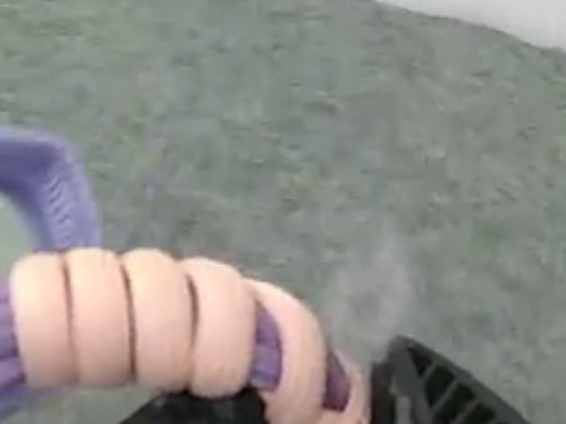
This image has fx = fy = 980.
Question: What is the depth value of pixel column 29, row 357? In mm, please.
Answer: 102 mm

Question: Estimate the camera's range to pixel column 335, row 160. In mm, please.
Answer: 421 mm

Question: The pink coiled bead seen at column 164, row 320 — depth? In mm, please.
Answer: 106 mm

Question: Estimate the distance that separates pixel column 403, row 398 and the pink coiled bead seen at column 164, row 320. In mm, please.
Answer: 30 mm

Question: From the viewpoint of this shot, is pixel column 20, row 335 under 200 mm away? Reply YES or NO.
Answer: YES

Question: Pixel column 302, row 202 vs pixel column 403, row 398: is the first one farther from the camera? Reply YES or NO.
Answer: YES

